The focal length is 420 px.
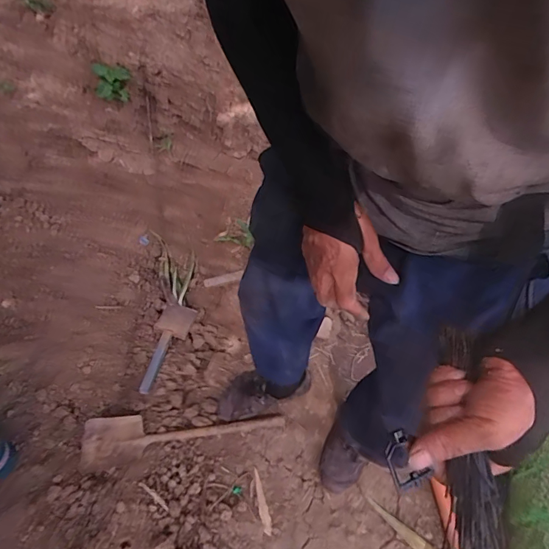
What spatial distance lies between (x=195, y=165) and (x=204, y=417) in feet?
2.83

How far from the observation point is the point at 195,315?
4.309ft

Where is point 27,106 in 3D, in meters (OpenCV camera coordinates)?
(-0.854, -0.583, 1.465)

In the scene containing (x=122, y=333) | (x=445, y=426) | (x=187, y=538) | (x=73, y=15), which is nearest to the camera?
(x=445, y=426)

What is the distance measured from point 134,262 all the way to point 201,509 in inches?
31.45

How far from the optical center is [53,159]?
1.47 m

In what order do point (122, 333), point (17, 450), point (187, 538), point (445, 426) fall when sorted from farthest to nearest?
point (122, 333), point (17, 450), point (187, 538), point (445, 426)

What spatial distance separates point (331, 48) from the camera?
266mm

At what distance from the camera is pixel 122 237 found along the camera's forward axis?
1.48 m

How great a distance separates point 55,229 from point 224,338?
0.70 m

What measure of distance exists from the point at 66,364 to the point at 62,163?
71.5cm

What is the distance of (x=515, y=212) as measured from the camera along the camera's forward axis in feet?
1.28

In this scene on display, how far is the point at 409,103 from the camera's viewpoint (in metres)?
0.26

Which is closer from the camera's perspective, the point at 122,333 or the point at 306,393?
the point at 306,393

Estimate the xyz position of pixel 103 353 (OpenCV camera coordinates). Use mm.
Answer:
(-493, 228, 1222)

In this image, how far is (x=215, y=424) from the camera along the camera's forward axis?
1.10 metres

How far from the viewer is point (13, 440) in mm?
1061

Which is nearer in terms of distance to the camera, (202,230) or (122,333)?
(122,333)

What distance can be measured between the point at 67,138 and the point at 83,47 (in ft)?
1.00

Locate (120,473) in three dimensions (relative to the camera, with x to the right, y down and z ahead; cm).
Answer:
(-37.2, 48.0, 102.1)

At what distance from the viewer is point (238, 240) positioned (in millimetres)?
1401

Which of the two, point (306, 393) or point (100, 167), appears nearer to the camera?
point (306, 393)

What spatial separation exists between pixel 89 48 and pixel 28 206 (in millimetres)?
602
